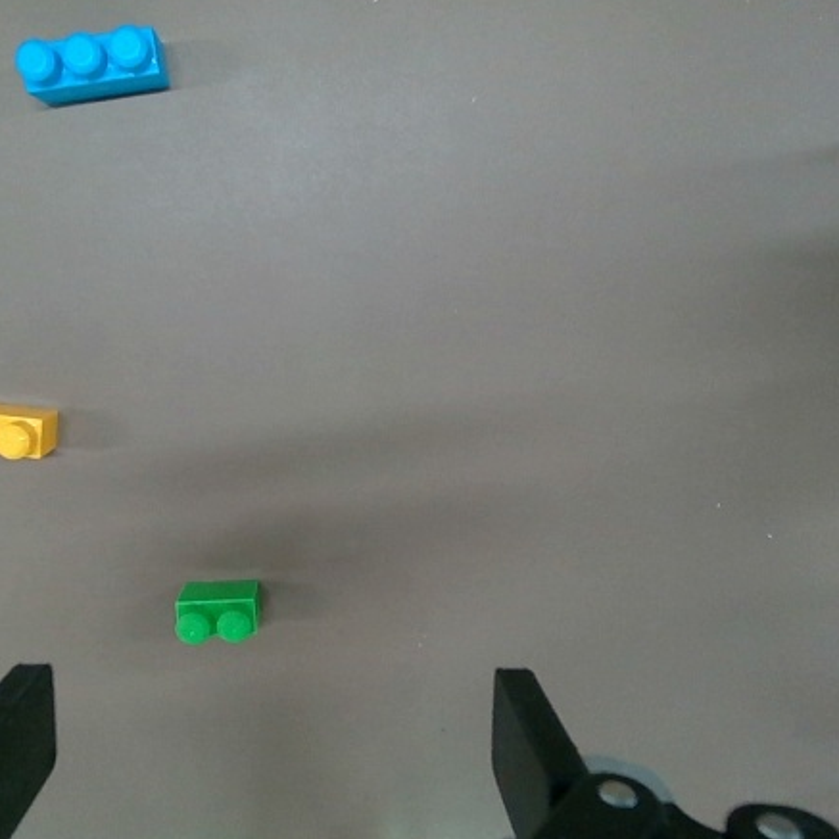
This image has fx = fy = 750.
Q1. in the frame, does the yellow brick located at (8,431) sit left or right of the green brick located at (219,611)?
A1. left

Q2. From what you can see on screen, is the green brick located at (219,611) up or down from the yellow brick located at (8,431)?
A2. down

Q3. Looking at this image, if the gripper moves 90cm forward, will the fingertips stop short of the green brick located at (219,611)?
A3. No.

